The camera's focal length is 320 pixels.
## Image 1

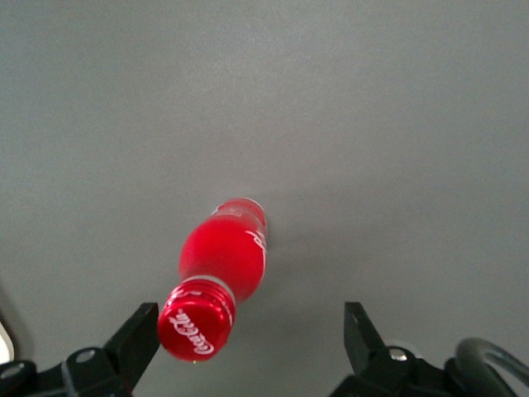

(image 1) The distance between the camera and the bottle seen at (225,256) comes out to 6.1 inches.
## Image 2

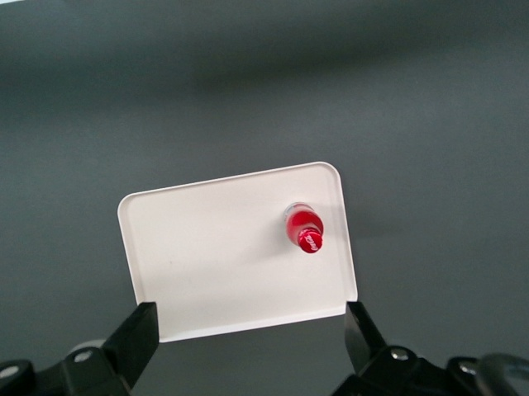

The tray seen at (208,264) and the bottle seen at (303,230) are 9.6 inches apart.
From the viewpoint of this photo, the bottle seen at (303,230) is 14.7 inches away.
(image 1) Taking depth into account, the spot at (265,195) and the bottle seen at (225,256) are 5.7 inches apart.
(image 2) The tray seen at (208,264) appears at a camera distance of 21.8 inches.
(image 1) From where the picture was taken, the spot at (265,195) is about 11.6 inches away.
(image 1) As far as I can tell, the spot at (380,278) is 12.0 inches from the camera.
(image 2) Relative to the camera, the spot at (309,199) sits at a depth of 21.4 inches.
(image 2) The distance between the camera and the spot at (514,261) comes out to 21.6 inches.
